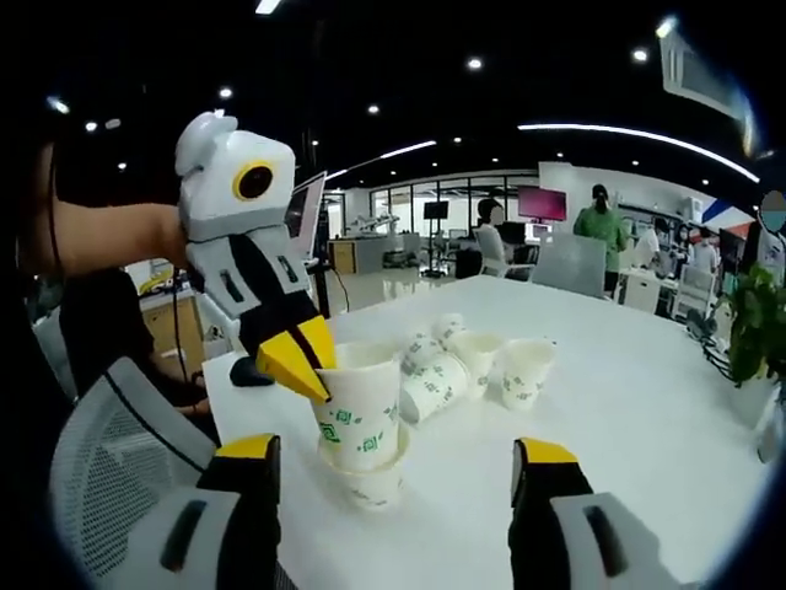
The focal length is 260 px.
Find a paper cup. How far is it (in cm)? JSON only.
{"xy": [432, 387], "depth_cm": 29.7}
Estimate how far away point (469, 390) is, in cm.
33.3
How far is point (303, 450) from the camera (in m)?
0.263
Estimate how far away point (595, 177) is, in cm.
315.3
